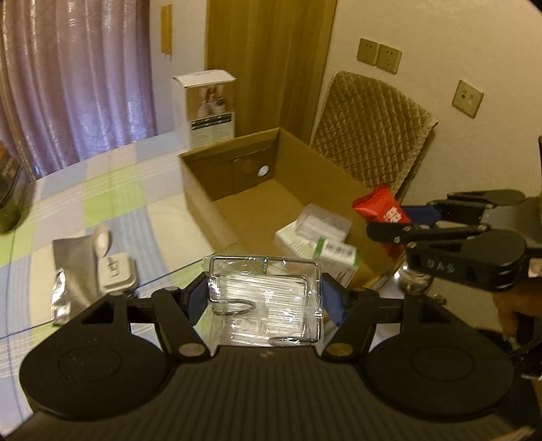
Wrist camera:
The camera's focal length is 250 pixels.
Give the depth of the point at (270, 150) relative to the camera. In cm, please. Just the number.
50.3
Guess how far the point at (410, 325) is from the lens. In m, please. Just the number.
0.068
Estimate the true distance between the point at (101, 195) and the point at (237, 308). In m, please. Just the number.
0.507
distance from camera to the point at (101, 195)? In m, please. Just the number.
0.482
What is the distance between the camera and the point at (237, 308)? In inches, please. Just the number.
5.4
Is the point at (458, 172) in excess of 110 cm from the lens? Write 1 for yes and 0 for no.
0
